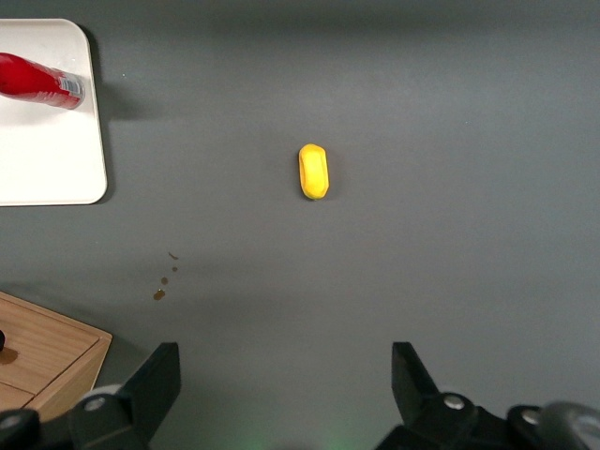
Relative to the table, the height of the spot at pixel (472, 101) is 0.0 cm.
